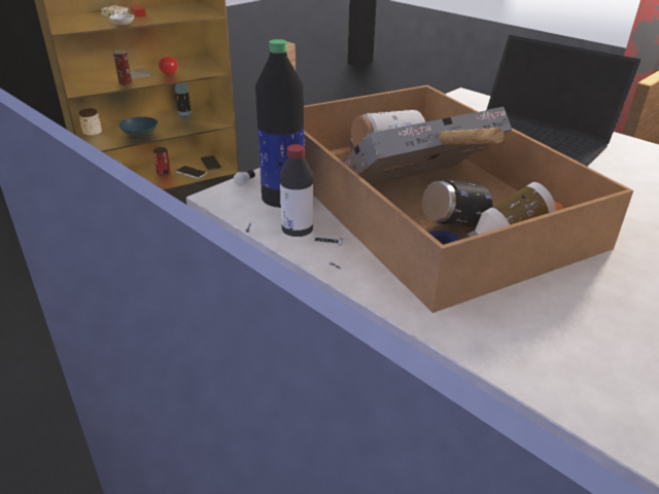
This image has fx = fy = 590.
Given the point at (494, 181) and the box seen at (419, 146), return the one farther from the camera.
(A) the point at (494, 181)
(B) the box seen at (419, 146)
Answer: (A)
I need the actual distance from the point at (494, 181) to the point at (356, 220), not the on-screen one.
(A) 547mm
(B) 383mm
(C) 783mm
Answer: (B)
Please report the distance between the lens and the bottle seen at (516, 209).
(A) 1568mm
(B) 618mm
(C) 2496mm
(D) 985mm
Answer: (D)
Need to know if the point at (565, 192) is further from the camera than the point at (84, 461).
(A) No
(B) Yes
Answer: (A)
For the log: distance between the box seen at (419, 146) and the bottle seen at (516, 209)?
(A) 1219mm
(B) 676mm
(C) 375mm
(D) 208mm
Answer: (D)
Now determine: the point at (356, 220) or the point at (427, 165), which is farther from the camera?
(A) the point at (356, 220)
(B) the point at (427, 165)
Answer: (B)
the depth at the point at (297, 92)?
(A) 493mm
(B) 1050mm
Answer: (B)
